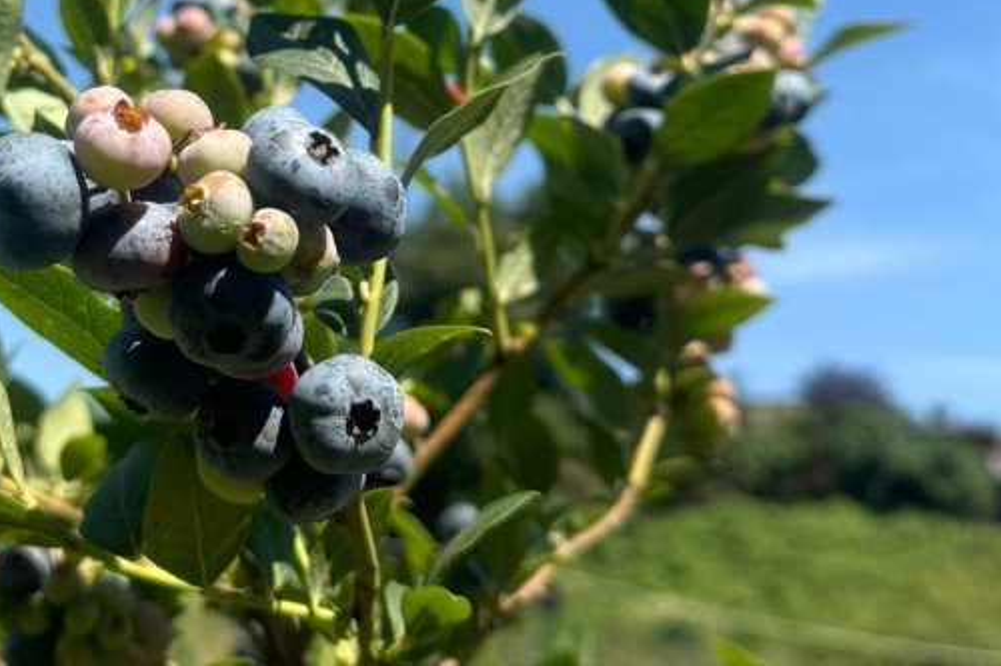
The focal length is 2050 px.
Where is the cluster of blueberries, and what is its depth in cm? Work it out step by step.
Pixel: (215, 279)
Edge pixels: (71, 107), (379, 479)
Size in the image = √((379 − 71)² + (479 − 107)²) = 483 px
Actual size ≈ 5.8 cm
Distance = focal length × actual size / size in the image = 2050 × 5.8 / 483 = 24.6 cm
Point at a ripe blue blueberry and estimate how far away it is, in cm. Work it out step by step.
Pixel: (29, 203)
Edge pixels: (29, 135), (29, 269)
Size in the image = 269 − 135 = 134 px
Actual size ≈ 1.6 cm
Distance = focal length × actual size / size in the image = 2050 × 1.6 / 134 = 24.5 cm
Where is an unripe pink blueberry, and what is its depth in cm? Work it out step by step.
Pixel: (123, 147)
Edge pixels: (73, 139), (173, 153)
Size in the image = √((173 − 73)² + (153 − 139)²) = 101 px
Actual size ≈ 1.2 cm
Distance = focal length × actual size / size in the image = 2050 × 1.2 / 101 = 24.4 cm
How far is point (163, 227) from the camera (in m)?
0.242
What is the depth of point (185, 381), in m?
0.252
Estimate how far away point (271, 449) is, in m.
0.254
